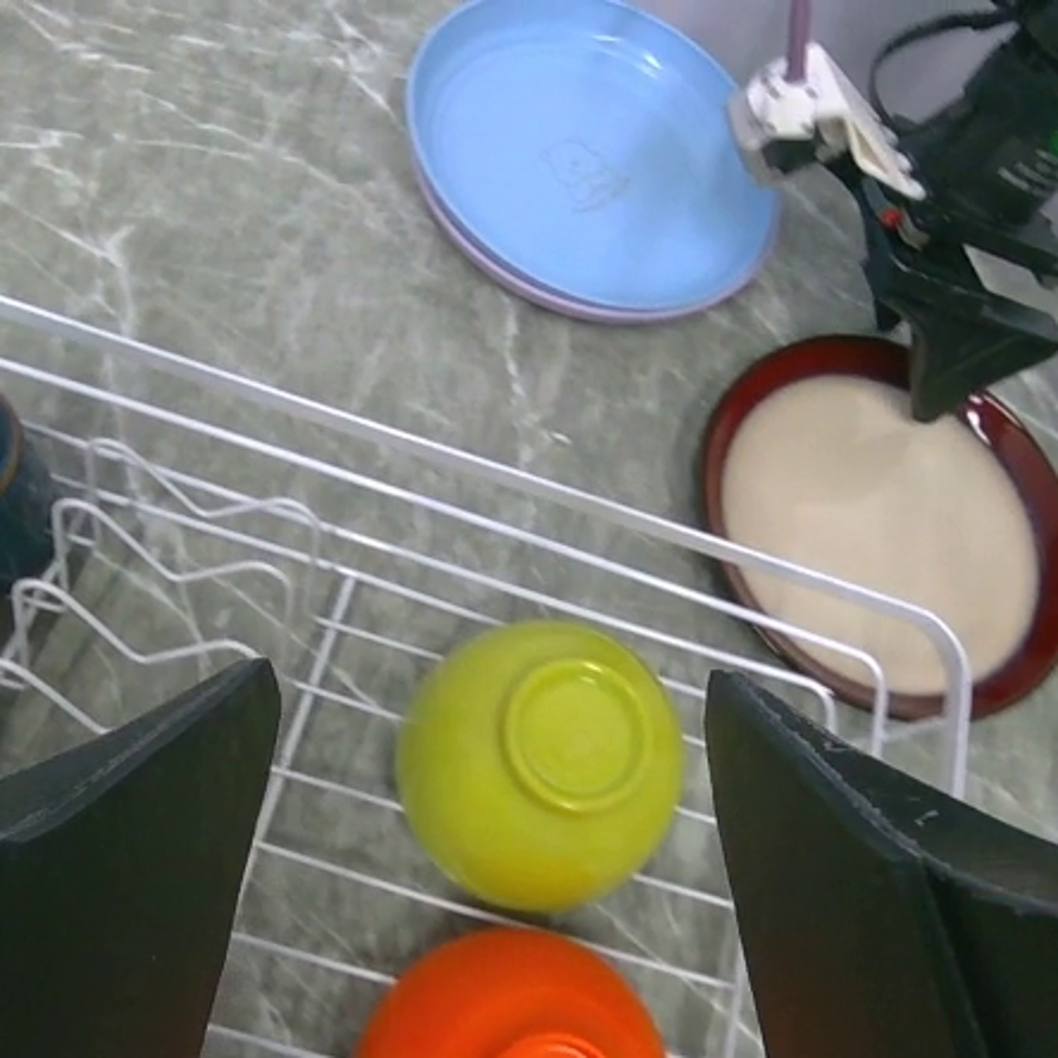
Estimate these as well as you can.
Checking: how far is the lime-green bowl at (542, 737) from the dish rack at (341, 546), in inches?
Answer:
5.6
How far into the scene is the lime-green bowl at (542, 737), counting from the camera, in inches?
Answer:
12.4
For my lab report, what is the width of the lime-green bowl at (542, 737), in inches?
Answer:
4.0
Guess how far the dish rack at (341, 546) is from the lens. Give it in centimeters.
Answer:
40.5
